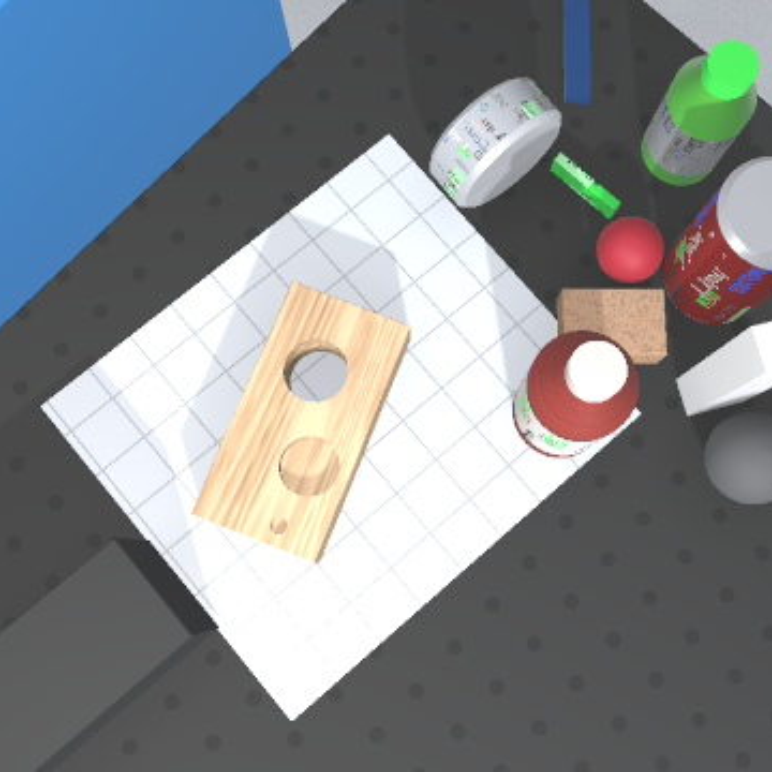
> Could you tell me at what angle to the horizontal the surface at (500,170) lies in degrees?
90
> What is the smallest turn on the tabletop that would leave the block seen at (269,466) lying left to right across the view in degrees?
68
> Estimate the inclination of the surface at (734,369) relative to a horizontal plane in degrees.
90
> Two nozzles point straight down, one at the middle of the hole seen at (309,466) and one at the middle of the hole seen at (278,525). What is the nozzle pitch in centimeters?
4
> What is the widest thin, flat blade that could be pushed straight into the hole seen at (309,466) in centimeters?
4
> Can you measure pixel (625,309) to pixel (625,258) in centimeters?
3
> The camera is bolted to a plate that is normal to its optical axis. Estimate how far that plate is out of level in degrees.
11
